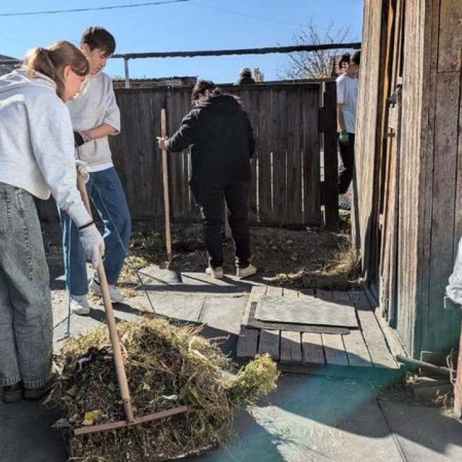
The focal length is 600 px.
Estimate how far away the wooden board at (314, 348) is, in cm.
348.1
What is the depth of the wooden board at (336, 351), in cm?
345.9
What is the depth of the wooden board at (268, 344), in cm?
357.0
